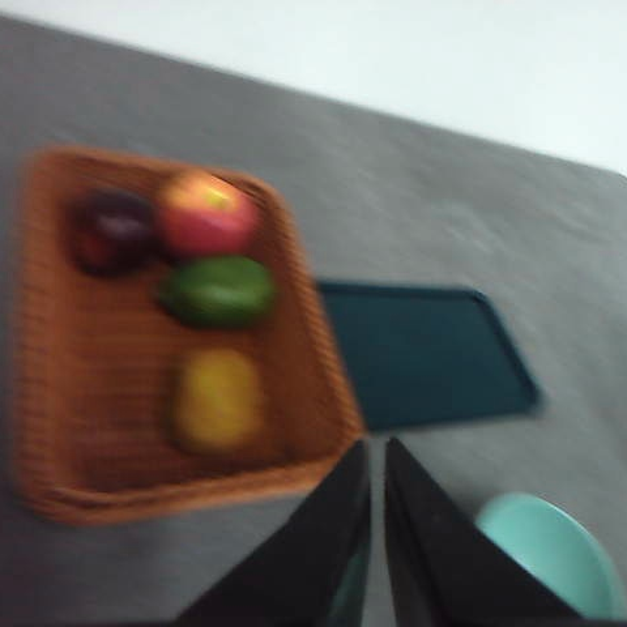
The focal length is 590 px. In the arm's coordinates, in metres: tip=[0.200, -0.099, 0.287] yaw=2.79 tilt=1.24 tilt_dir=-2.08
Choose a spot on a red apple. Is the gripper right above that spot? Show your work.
Red apple: at (209, 214)
Spot straight below the gripper: below the image
Gap right in the image ≈ -0.059 m
Gap up in the image ≈ 0.311 m
Image right, in the arm's axes = (cos(yaw), sin(yaw)) = (cos(2.79), sin(2.79)) = (-0.939, 0.344)
Image up, in the arm's axes = (-sin(yaw), cos(yaw)) = (-0.344, -0.939)
Move = gap right × image right + gap up × image up = -0.059 × (-0.939, 0.344) + 0.311 × (-0.344, -0.939) = (-0.052, -0.312) m
Goal = tip + move = (0.200, -0.099) + (-0.052, -0.312) = (0.148, -0.411) m
Length of the move = √((-0.052)² + (-0.312)²) = 0.316 m
Lined up (within 0.02 m)? 0.316 ≥ 0.02, so no
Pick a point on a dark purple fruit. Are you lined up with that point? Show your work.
Dark purple fruit: at (115, 230)
Spot straight below the gripper: below the image
Gap right in the image ≈ -0.113 m
Gap up in the image ≈ 0.276 m
Image right, in the arm's axes = (cos(yaw), sin(yaw)) = (cos(2.79), sin(2.79)) = (-0.939, 0.344)
Image up, in the arm's axes = (-sin(yaw), cos(yaw)) = (-0.344, -0.939)
Move = gap right × image right + gap up × image up = -0.113 × (-0.939, 0.344) + 0.276 × (-0.344, -0.939) = (0.011, -0.298) m
Goal = tip + move = (0.200, -0.099) + (0.011, -0.298) = (0.211, -0.397) m
Length of the move = √(0.011² + (-0.298)²) = 0.298 m
Lined up (within 0.02 m)? 0.298 ≥ 0.02, so no
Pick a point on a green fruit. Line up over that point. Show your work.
Green fruit: at (220, 290)
Spot straight below the gripper: below the image
Gap right in the image ≈ -0.035 m
Gap up in the image ≈ 0.260 m
Image right, in the arm's axes = (cos(yaw), sin(yaw)) = (cos(2.79), sin(2.79)) = (-0.939, 0.344)
Image up, in the arm's axes = (-sin(yaw), cos(yaw)) = (-0.344, -0.939)
Move = gap right × image right + gap up × image up = -0.035 × (-0.939, 0.344) + 0.260 × (-0.344, -0.939) = (-0.057, -0.256) m
Goal = tip + move = (0.200, -0.099) + (-0.057, -0.256) = (0.143, -0.355) m
Length of the move = √((-0.057)² + (-0.256)²) = 0.262 m
Lined up before moving (within 0.02 m)? 0.262 ≥ 0.02, so no
